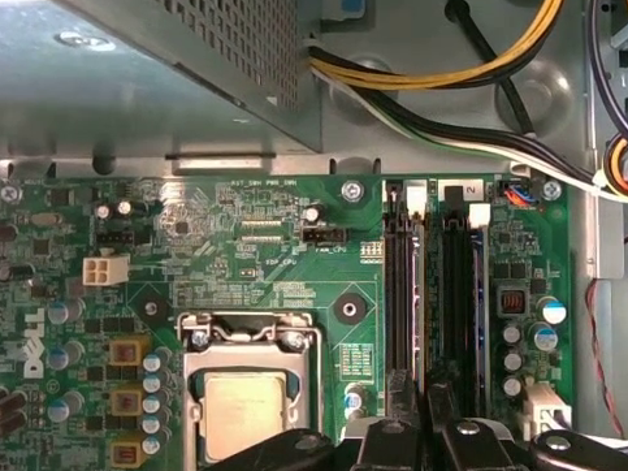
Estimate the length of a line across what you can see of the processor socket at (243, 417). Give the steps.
Physical span ≈ 3.0 cm
Opposite edges: (202, 417), (284, 417)
Span in the image = 284 - 202 = 82 px
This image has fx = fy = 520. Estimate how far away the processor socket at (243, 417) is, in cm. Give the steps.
Distance = focal length × physical span / span in the image = 520 × 3.0 / 82 = 19.0 cm
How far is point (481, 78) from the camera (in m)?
0.167
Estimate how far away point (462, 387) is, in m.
0.171
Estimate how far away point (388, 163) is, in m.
0.201
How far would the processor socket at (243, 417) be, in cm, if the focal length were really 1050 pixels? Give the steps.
Distance = focal length × physical span / span in the image = 1050 × 3.0 / 82 = 38.4 cm
